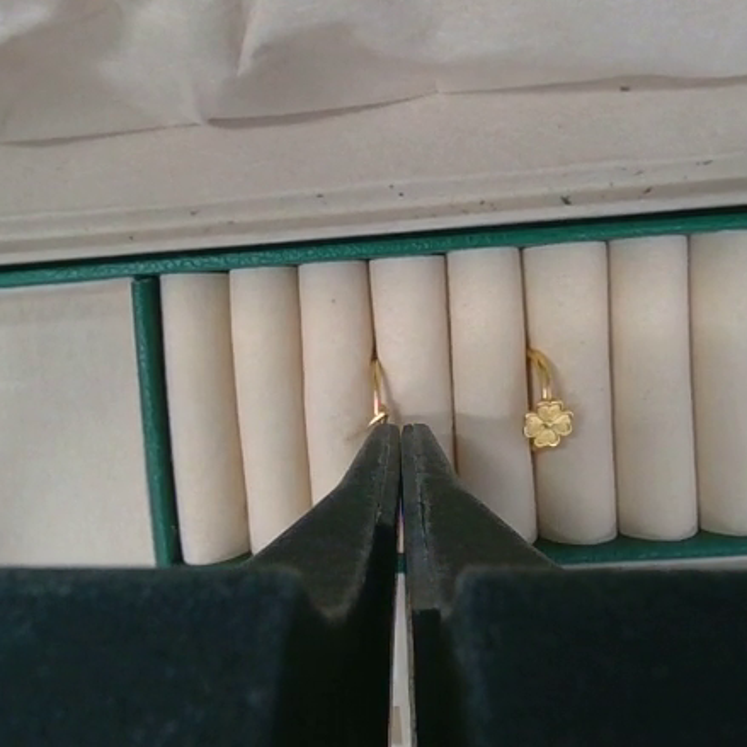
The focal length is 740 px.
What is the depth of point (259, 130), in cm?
14.6
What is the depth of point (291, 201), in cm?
14.6
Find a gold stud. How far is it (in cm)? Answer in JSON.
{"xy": [547, 419], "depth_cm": 14.6}
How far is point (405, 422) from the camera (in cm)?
15.4
